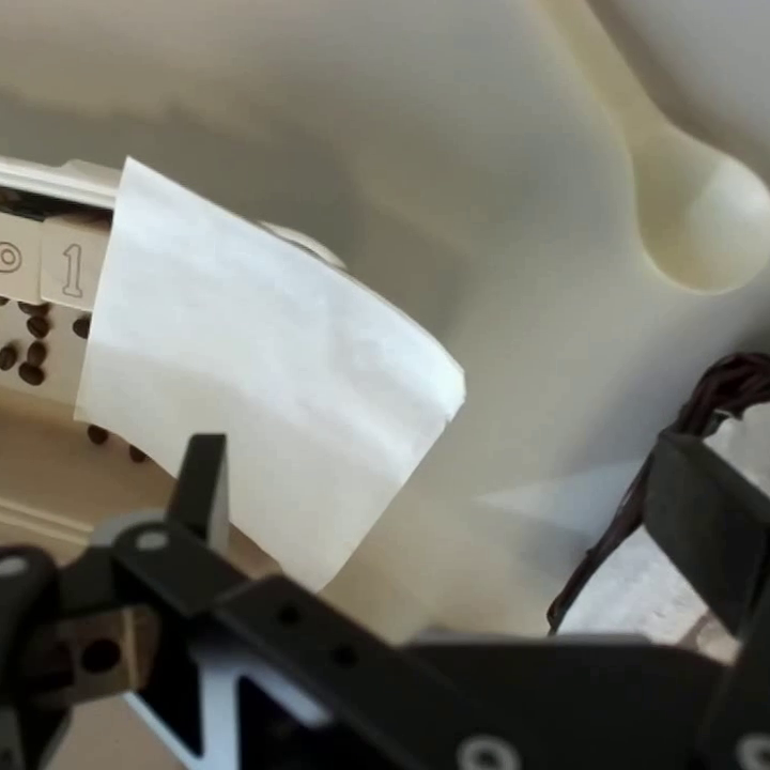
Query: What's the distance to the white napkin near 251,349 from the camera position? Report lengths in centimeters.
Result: Its depth is about 26.2 cm.
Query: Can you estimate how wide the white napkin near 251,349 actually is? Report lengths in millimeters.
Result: Around 124 mm across.
